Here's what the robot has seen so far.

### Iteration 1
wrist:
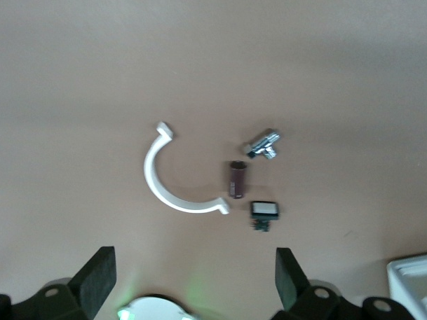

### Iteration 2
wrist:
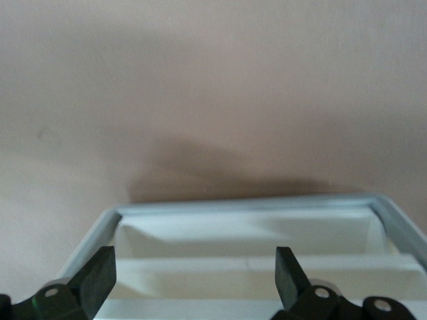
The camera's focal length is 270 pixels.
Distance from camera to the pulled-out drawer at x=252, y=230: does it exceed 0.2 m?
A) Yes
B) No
A) Yes
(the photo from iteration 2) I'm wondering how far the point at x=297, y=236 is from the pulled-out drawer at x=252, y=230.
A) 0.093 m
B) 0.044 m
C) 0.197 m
B) 0.044 m
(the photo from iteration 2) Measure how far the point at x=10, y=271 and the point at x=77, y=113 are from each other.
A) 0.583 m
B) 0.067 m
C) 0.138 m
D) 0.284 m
D) 0.284 m
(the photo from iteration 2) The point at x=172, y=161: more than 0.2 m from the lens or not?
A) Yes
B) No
A) Yes
